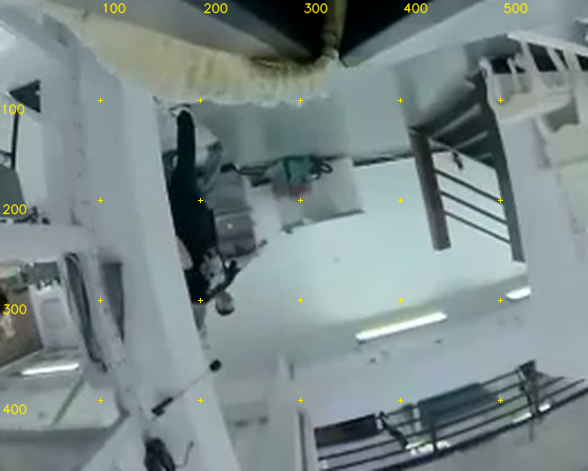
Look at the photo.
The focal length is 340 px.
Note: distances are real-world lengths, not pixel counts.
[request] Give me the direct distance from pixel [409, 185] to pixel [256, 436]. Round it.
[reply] 3.6 metres.
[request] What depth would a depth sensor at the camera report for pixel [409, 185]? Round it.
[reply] 4.4 metres.
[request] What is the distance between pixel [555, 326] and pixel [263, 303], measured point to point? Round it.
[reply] 3.4 metres.
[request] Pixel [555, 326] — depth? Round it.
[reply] 1.8 metres.
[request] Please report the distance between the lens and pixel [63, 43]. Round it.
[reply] 0.7 metres.
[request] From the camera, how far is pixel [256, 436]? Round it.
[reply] 3.0 metres.
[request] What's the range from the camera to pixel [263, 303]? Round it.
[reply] 4.5 metres.
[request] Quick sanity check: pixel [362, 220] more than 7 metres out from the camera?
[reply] No.
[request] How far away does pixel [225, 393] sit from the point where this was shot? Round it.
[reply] 4.0 metres.
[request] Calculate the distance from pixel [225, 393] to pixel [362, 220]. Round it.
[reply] 2.9 metres.
